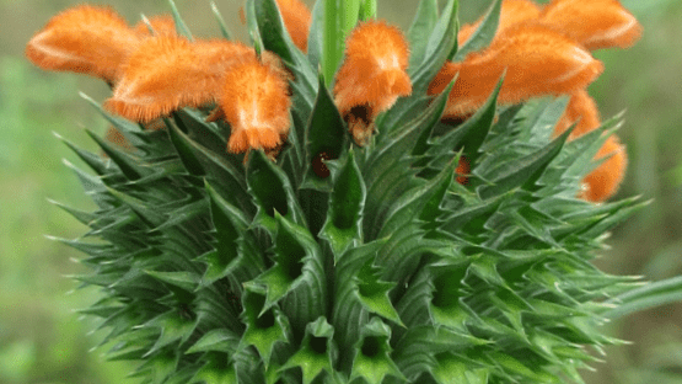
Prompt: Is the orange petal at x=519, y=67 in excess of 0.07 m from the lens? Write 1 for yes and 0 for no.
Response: 1

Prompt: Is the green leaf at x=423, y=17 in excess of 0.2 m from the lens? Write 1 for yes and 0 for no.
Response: 0

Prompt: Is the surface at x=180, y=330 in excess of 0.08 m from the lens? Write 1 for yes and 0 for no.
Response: 1

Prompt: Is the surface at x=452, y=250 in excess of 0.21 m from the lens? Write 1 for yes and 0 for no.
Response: 0

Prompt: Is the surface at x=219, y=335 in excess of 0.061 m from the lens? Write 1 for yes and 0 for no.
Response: 1

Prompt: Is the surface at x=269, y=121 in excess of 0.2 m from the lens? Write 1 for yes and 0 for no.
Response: 0

